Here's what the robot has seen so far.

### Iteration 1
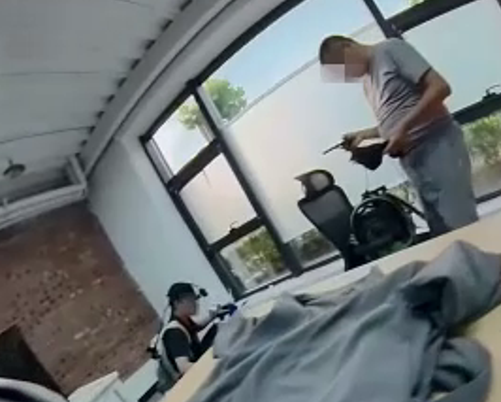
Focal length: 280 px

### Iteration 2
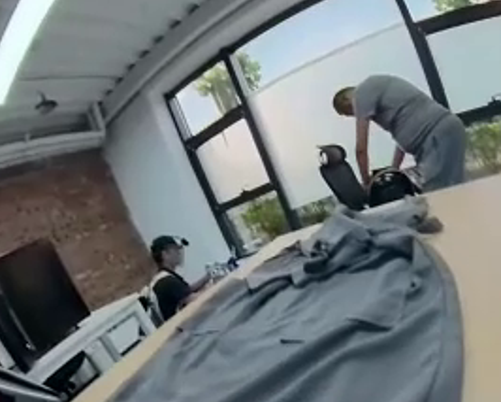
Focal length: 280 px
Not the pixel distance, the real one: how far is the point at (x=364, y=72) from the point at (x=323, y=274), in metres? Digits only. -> 2.50
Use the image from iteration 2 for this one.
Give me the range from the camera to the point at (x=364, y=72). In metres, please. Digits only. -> 2.42
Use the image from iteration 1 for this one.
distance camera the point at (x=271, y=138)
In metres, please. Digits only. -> 2.64
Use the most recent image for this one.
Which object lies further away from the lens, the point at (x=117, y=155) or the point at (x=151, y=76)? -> point at (x=117, y=155)
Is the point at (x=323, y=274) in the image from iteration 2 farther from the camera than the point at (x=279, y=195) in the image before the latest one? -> Nope.
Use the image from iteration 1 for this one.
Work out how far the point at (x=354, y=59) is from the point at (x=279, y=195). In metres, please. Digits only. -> 1.52
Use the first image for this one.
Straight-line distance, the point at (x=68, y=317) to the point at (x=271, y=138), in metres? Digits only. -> 2.80
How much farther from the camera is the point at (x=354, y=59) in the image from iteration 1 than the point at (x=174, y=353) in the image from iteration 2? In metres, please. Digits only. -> 0.94
